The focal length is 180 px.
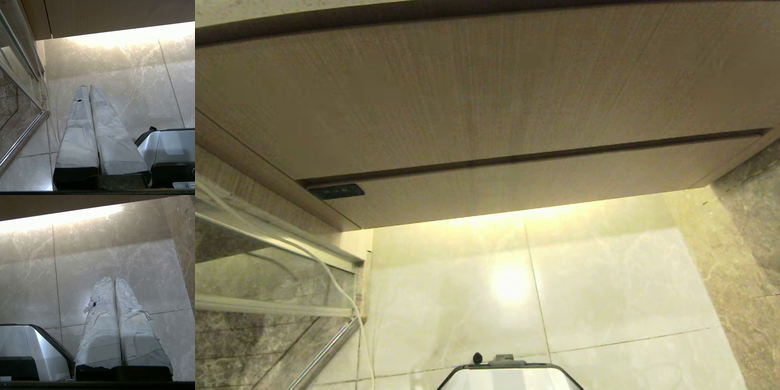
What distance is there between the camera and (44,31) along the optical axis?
0.559m

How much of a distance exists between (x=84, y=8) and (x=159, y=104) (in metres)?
0.501

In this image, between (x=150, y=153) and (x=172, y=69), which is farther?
(x=172, y=69)

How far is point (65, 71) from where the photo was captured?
786 mm

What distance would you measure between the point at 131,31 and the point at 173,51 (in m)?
0.212

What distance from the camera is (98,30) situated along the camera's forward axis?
1.949 feet

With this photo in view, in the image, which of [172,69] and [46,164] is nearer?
[46,164]

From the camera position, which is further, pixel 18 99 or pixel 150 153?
pixel 18 99

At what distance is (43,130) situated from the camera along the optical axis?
2.297 ft

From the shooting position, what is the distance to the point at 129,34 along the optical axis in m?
0.870

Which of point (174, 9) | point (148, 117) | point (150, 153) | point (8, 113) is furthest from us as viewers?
point (148, 117)

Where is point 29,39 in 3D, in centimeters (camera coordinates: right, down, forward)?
(-19.8, -17.0, 50.1)

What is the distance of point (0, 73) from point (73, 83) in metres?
0.305

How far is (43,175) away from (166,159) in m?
0.435

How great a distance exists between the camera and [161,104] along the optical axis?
2.619ft

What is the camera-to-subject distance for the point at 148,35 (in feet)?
2.919

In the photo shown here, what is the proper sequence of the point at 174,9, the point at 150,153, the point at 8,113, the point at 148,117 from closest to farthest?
the point at 150,153 → the point at 174,9 → the point at 8,113 → the point at 148,117

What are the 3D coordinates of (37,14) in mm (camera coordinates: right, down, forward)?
(-170, -233, 488)

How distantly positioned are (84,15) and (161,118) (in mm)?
510

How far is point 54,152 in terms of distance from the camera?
0.682m

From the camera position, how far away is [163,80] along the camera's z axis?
0.830 m

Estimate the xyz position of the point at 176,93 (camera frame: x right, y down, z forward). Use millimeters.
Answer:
(335, -17, 821)

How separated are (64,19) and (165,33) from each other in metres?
0.564
